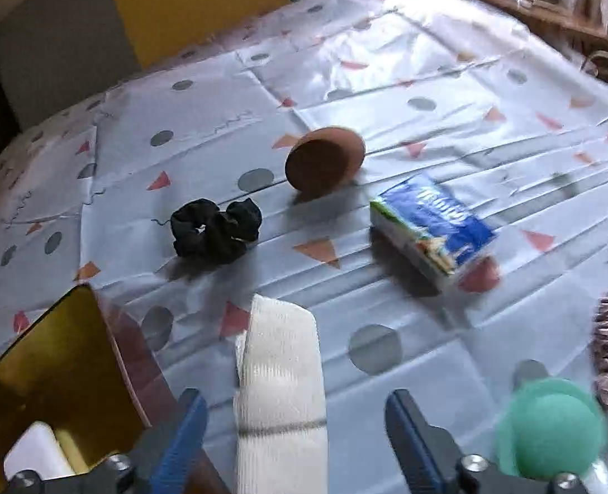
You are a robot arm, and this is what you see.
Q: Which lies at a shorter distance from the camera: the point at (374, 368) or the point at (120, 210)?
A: point at (374, 368)
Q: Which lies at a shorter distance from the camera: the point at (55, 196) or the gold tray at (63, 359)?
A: gold tray at (63, 359)
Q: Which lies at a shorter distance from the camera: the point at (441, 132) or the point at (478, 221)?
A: point at (478, 221)
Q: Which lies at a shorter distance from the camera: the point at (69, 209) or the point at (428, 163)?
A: point at (428, 163)
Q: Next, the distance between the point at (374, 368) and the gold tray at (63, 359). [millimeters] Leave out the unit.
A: 211
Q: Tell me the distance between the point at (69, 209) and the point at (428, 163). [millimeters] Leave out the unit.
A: 366
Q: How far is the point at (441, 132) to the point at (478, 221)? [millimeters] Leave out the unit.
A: 137
